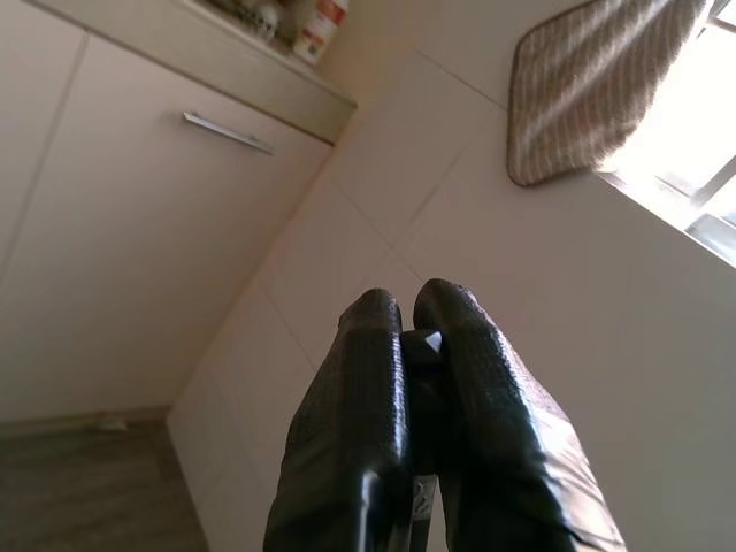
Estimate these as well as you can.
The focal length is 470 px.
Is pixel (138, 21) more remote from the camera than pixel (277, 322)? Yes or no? No
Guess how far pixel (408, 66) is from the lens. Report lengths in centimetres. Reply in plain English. Pixel (408, 66) sits 75.1 cm from the camera.
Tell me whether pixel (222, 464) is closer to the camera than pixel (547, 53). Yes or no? No
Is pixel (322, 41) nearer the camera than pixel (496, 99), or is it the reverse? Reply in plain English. Of pixel (322, 41) and pixel (496, 99), the shallower in depth is pixel (496, 99).
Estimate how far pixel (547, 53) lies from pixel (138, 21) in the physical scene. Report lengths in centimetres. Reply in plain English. distance from pixel (138, 21) to pixel (547, 53) is roughly 48.7 cm
